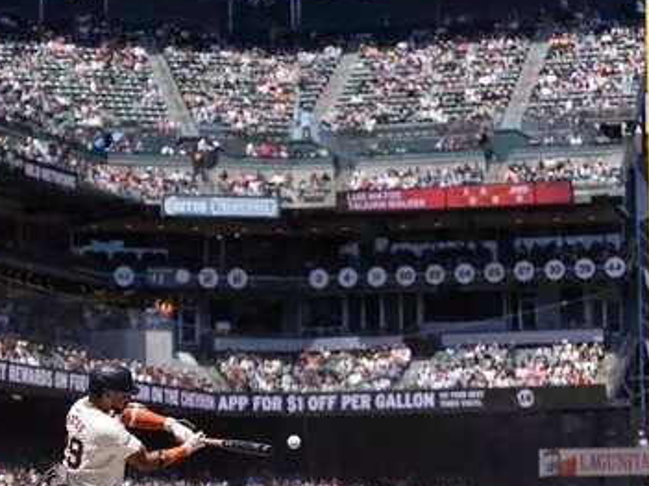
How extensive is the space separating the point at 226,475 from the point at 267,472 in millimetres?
1456

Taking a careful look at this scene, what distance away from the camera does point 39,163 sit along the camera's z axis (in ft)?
189

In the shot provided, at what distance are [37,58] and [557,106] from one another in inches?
766

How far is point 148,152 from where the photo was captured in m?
65.4

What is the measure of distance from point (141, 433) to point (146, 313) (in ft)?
22.0

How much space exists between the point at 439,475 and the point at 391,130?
13168 millimetres

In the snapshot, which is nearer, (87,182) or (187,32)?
(87,182)

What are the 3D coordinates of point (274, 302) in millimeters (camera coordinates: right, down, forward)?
(-1823, 2164, 66776)

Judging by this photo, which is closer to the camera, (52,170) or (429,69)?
(52,170)

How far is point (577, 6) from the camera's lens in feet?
236

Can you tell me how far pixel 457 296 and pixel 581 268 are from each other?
5197 mm

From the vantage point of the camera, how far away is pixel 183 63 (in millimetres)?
70900

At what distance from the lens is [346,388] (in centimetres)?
6056

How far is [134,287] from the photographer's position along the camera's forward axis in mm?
64188

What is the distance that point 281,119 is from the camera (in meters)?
68.6

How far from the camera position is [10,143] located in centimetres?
5814

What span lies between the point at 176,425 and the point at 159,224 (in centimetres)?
5044

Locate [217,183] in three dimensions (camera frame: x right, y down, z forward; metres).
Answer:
(-3.78, -2.09, 64.68)

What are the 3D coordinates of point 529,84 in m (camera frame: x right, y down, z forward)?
(7.63, -5.92, 67.76)

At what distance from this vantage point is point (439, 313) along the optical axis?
216 ft
